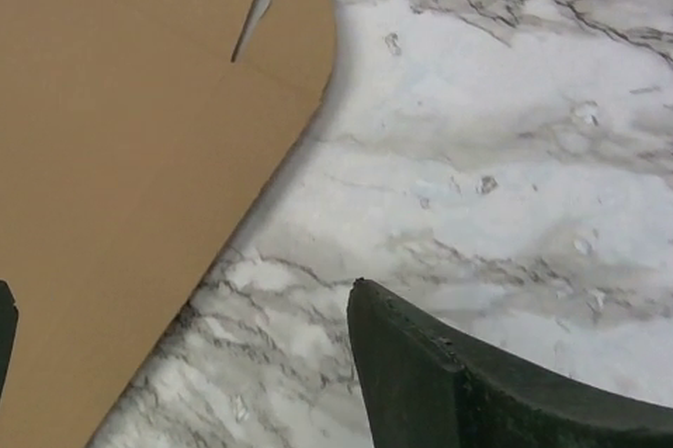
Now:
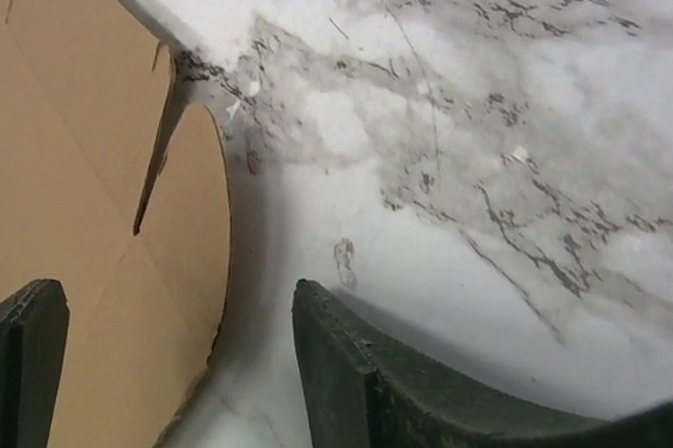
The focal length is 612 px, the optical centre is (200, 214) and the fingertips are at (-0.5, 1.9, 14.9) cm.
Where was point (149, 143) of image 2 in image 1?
[245, 6]
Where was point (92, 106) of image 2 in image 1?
out of view
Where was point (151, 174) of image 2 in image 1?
[246, 25]
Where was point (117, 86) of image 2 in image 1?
out of view
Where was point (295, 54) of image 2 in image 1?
out of view
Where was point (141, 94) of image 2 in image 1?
out of view
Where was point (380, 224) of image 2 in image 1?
[412, 21]
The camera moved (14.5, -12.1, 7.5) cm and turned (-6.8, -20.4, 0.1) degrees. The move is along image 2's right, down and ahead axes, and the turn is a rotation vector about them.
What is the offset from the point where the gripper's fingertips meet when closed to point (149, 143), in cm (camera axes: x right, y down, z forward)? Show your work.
Same point in image 1: (245, 6)
Lens distortion: small
With the camera's turn undone = (245, 6) rotated by (6.8, 20.4, -0.1) degrees = (489, -106)
Shift in x = 489 - 149 = 340 px
Pixels from centre = 489 - 200 = 289 px
Depth = (focal length · move right - pixels from centre · move ahead) / shift = (612 · 14.5 - 289 · 7.5) / 340 = (8874 - 2167.5) / 340 = 6706.5 / 340 = 19.7 cm
Right of the camera = (x - centre x) · depth / focal length = (149 - 200) · 19.7 / 612 = -1.6 cm
Down from the camera = (y - centre y) · depth / focal length = (143 - 214) · 19.7 / 612 = -2.3 cm
Offset = (right, down, depth) - fingertips = (-1.6, -2.3, 19.7) - (-0.5, 1.9, 14.9) = (-1.1, -4.2, 4.8) cm
Between the fingers? no
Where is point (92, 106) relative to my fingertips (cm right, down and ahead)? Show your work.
Same point in image 1: out of view, so can't triangulate
Estimated depth ≈ 23.5 cm
Right of the camera = (x - centre x) · depth / focal length = (92 - 200) · 23.5 / 612 = -4.1 cm
Down from the camera = (y - centre y) · depth / focal length = (106 - 214) · 23.5 / 612 = -4.1 cm
Offset = (right, down, depth) - fingertips = (-4.1, -4.1, 23.5) - (-0.5, 1.9, 14.9) = (-3.6, -6.0, 8.6) cm
Between the fingers? no
